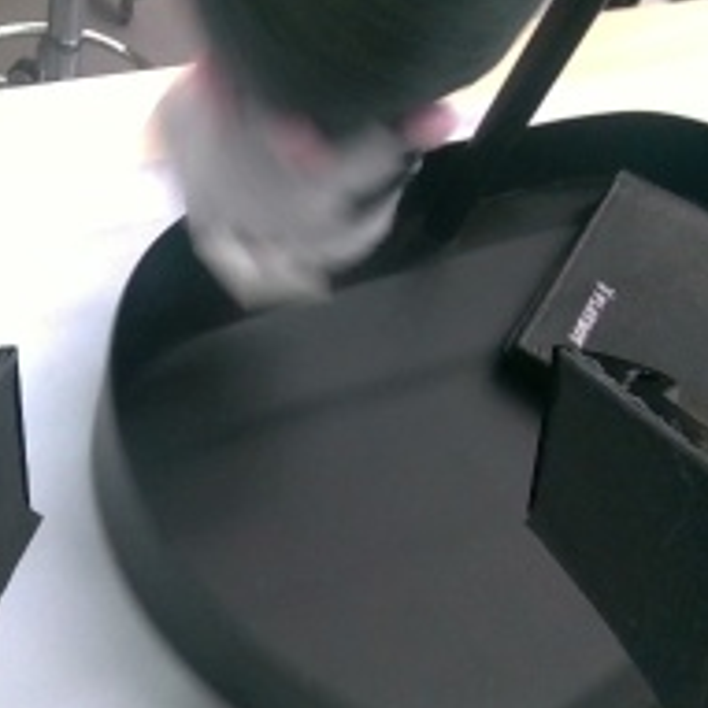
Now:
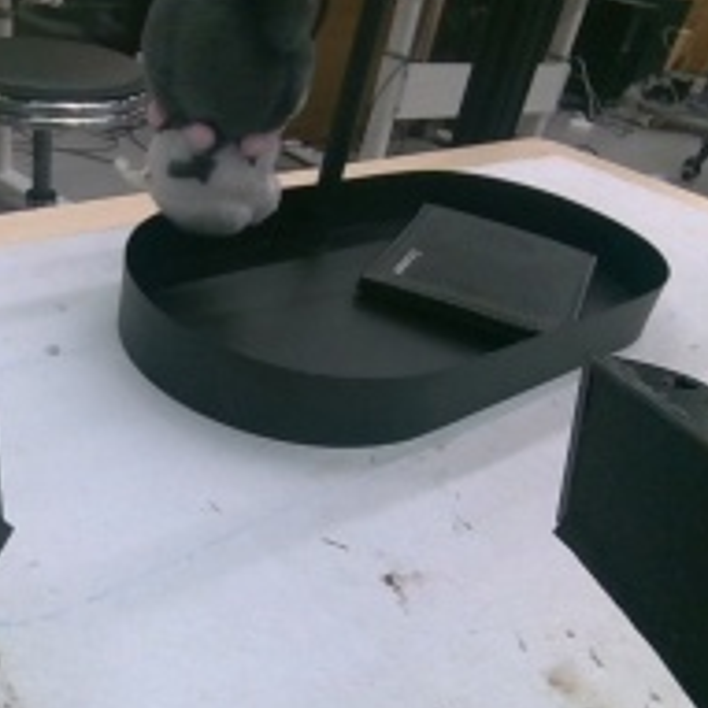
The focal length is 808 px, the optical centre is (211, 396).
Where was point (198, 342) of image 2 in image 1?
[229, 629]
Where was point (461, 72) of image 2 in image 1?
out of view
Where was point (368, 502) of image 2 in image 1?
out of view
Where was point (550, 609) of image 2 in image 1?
out of view
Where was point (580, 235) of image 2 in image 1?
out of view
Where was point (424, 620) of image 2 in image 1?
out of view
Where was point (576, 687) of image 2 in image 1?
out of view
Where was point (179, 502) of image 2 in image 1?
out of view
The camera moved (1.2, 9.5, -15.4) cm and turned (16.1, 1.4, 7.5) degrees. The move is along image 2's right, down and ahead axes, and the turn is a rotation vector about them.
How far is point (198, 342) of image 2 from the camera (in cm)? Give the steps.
Match in image 1: (229, 629)
Lens distortion: small
With the camera's turn undone = (229, 629) rotated by (-16.1, -1.4, -7.5) degrees = (261, 900)
Shift in y = 900 - 342 = 558 px
Pixels from centre = 900 - 396 = 504 px
Depth = (focal length · move down - pixels from centre · move ahead) / shift = (808 · 9.5 - 504 · (-15.4)) / 558 = (7676 - (-7761.6)) / 558 = 15437.6 / 558 = 27.7 cm
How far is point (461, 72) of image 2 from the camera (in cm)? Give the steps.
Match in image 1: out of view, so can't triangulate
Estimated depth ≈ 222.4 cm
